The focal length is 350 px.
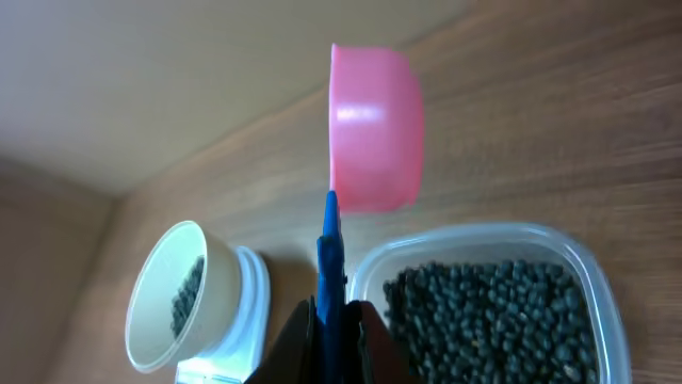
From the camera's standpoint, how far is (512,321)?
22.9 centimetres

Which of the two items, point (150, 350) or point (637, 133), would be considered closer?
point (637, 133)

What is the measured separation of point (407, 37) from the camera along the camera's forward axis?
1.470 feet

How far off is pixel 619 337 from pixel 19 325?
1.17m

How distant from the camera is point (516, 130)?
12.15 inches

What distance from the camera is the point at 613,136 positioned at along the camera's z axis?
0.26 meters

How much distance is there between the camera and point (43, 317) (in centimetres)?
87.9

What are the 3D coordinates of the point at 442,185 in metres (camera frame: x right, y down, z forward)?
(0.102, -0.006, 0.336)

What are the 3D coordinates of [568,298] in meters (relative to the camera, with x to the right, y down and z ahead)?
(0.141, 0.065, 0.209)

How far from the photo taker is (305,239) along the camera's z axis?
431 millimetres

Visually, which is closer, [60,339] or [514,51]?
[514,51]

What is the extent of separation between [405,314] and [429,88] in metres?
0.25

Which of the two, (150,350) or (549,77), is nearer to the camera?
(549,77)

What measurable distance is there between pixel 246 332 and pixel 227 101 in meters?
0.39

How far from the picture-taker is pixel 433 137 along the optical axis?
36.5 centimetres

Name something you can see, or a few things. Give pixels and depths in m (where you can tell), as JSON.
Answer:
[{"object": "pink scoop", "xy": [372, 127], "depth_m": 0.127}, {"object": "clear tub", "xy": [481, 232]}]

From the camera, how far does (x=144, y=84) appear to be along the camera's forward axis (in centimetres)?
58.1

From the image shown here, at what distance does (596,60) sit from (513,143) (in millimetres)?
93
